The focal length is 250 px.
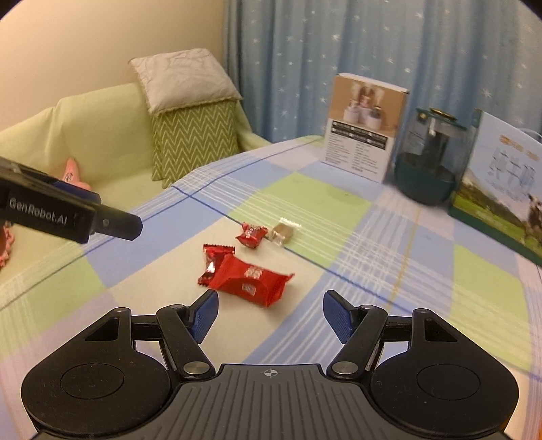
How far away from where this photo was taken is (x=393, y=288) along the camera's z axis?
243mm

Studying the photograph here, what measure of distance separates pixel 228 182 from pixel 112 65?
113.1 centimetres

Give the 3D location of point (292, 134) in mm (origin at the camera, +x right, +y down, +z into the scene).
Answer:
(105, -462, 1121)

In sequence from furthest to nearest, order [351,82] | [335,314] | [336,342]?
[351,82] > [336,342] > [335,314]

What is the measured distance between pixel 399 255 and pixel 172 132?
39.12 inches

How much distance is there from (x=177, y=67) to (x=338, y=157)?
0.921 m

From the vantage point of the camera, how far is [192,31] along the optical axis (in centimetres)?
103.1

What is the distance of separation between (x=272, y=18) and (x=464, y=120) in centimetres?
98.5

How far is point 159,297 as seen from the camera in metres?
0.219

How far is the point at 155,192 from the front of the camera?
1004 millimetres

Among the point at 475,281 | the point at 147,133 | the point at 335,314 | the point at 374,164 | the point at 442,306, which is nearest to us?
the point at 335,314

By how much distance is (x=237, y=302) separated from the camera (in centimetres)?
22.4

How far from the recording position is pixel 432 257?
11.14 inches

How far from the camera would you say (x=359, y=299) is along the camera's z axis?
0.760 ft

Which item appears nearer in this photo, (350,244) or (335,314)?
(335,314)

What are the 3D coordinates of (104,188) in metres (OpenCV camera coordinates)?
(-0.796, -0.221, 1.022)

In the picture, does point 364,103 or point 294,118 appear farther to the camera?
point 294,118

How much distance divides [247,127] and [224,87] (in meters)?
0.289

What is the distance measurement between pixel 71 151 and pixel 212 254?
1.111 metres

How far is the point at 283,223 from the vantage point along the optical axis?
305mm

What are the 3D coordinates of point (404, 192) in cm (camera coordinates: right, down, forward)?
(24.3, -7.5, 41.0)

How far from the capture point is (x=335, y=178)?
43.6 cm

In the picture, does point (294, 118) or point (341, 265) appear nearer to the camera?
point (341, 265)
